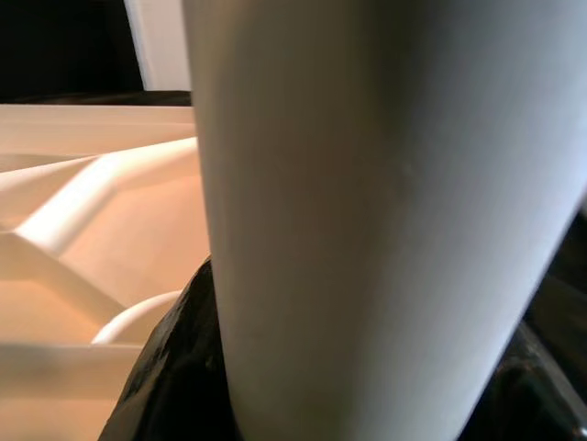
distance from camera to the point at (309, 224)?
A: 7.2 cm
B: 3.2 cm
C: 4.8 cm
C
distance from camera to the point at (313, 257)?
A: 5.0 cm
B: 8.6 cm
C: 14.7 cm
A
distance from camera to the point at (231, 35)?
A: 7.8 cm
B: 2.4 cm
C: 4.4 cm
C
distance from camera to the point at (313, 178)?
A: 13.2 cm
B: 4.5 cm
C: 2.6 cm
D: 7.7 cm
B
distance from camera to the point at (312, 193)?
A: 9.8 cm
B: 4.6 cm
B
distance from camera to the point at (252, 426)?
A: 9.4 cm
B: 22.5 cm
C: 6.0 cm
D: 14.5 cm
C
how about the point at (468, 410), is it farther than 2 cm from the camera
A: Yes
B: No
A
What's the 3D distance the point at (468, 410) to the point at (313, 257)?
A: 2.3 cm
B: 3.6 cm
B
